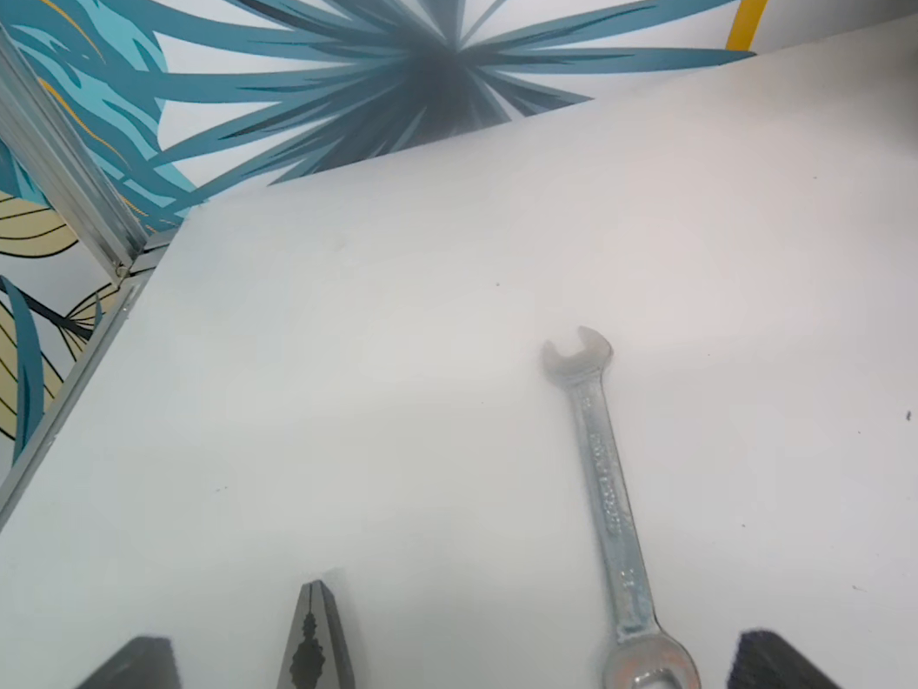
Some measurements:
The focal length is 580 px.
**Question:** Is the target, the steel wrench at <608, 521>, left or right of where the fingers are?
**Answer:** Pretty sure it's right.

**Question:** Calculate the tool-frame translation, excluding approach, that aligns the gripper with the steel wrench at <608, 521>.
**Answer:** Move the gripper 5.5 cm right and 6.1 cm down.

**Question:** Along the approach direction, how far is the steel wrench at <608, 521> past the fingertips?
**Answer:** 9.0 cm more.

